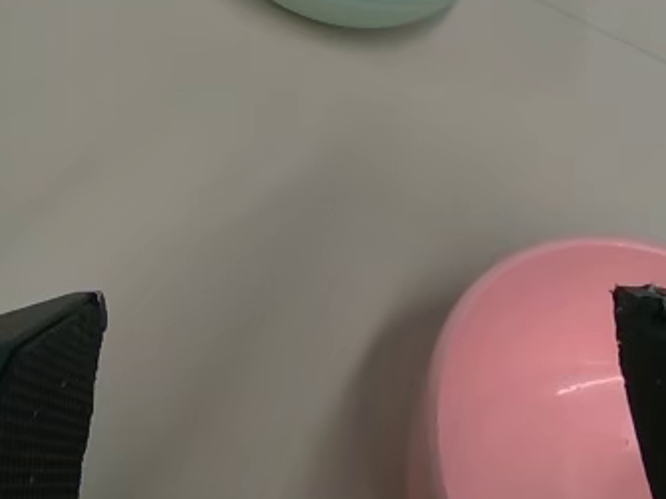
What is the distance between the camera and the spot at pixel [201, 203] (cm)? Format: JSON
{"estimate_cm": 24.7}

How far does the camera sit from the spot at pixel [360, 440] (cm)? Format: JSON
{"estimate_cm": 21.3}

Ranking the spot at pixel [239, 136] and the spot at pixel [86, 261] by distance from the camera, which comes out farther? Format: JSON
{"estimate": "spot at pixel [239, 136]"}

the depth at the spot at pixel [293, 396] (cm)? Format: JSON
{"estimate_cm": 21.5}

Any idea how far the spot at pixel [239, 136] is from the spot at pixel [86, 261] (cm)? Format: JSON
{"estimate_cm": 7.4}

